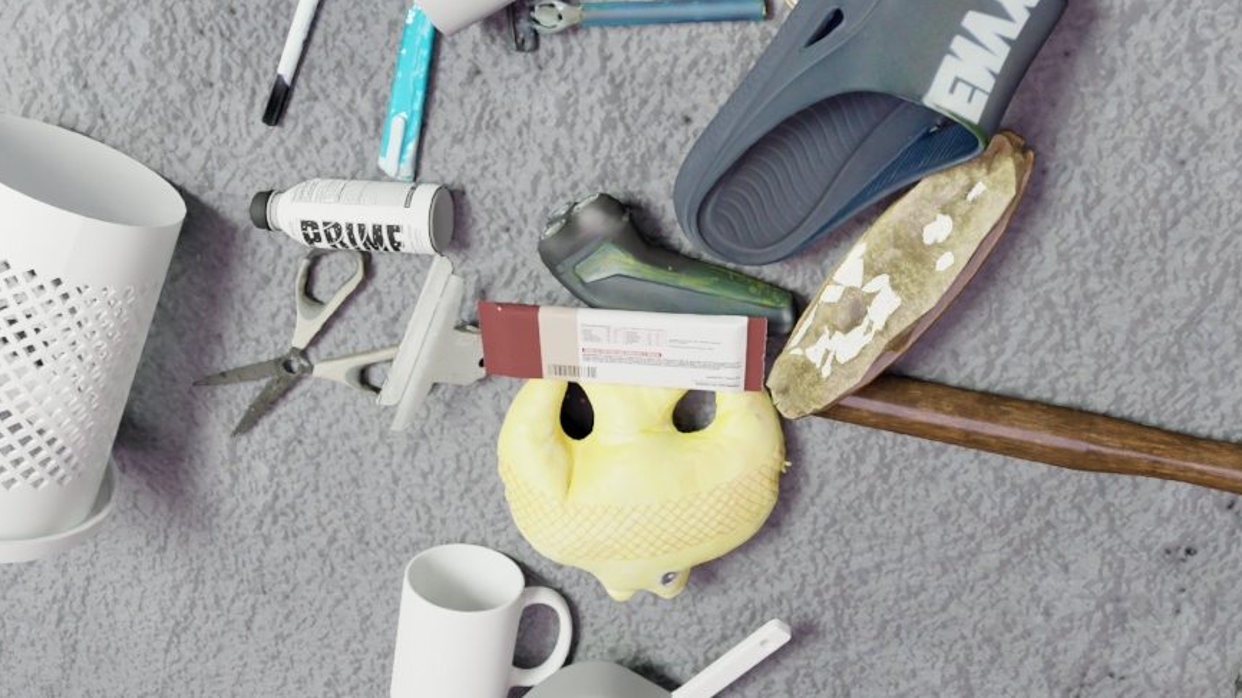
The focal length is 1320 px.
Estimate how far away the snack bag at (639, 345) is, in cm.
72.8
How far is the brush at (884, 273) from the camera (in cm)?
70.0
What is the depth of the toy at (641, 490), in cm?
76.8
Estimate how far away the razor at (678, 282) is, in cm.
73.2
